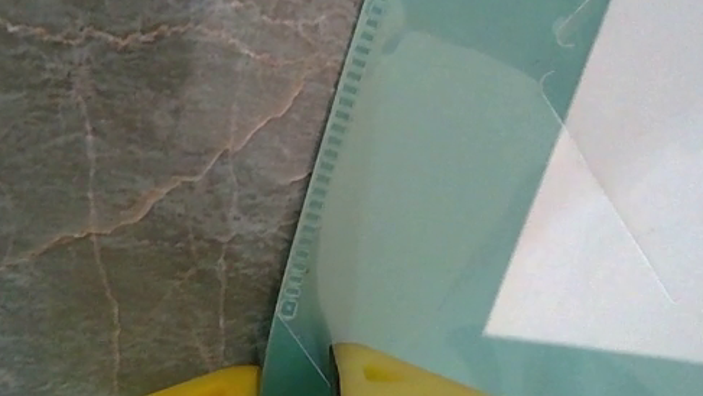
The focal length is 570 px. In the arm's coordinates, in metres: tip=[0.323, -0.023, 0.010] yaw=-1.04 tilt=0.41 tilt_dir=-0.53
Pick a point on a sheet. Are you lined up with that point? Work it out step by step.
Sheet: pixel (674, 151)
Spot straight below the gripper: (291, 376)
Offset right in the image ≈ 0.077 m
Offset up in the image ≈ 0.031 m
Image right, in the arm's axes = (cos(yaw), sin(yaw)) = (cos(-1.04), sin(-1.04)) = (0.506, -0.862)
Image up, in the arm's axes = (-sin(yaw), cos(yaw)) = (0.862, 0.506)
Move = offset right × image right + offset up × image up = 0.077 × (0.506, -0.862) + 0.031 × (0.862, 0.506) = (0.066, -0.051) m
Goal = tip + move = (0.323, -0.023) + (0.066, -0.051) = (0.389, -0.074) m
Length of the move = √(0.066² + (-0.051)²) = 0.083 m
Lined up (within 0.02 m)? 0.083 ≥ 0.02, so no
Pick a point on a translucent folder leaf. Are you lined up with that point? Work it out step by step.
Translucent folder leaf: pixel (451, 151)
Spot straight below the gripper: (291, 376)
Offset right in the image ≈ 0.028 m
Offset up in the image ≈ 0.036 m
Image right, in the arm's axes = (cos(yaw), sin(yaw)) = (cos(-1.04), sin(-1.04)) = (0.506, -0.862)
Image up, in the arm's axes = (-sin(yaw), cos(yaw)) = (0.862, 0.506)
Move = offset right × image right + offset up × image up = 0.028 × (0.506, -0.862) + 0.036 × (0.862, 0.506) = (0.045, -0.006) m
Goal = tip + move = (0.323, -0.023) + (0.045, -0.006) = (0.368, -0.029) m
Length of the move = √(0.045² + (-0.006)²) = 0.045 m
Lined up (within 0.02 m)? 0.045 ≥ 0.02, so no
